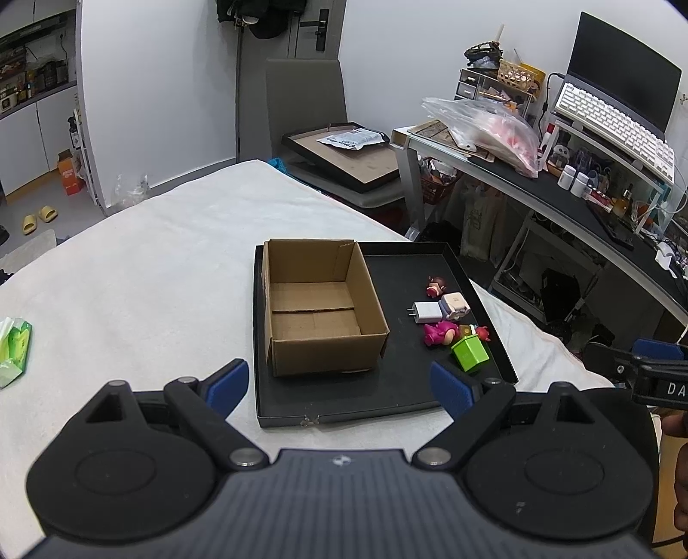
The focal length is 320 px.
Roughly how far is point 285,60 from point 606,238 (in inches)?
41.10

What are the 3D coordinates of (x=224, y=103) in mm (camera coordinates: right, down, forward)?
(-651, -1040, 1507)

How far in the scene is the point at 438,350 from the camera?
1.613ft

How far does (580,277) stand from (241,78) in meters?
1.845

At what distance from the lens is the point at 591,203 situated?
52.6cm

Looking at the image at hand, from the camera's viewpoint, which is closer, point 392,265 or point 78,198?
point 392,265

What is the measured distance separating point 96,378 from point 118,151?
1366 millimetres

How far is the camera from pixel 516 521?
37 mm

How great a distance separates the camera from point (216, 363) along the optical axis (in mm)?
423

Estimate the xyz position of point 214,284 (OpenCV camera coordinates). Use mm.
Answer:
(-220, -8, 534)

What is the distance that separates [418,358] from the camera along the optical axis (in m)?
0.476

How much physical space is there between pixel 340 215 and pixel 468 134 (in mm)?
341

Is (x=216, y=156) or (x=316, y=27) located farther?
(x=216, y=156)

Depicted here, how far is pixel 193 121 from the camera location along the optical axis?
142.9cm

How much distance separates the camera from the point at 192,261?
0.569 meters

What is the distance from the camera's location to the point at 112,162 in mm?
1198

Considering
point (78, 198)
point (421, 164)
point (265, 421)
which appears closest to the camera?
point (265, 421)

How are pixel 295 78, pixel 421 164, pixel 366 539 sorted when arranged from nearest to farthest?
pixel 366 539
pixel 421 164
pixel 295 78

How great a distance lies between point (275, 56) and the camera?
1.227 metres

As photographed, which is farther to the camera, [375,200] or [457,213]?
[457,213]

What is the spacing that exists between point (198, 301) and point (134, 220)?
1.143ft

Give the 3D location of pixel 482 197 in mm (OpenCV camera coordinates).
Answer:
(410, -261, 834)

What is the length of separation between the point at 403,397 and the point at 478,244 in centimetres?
63.1
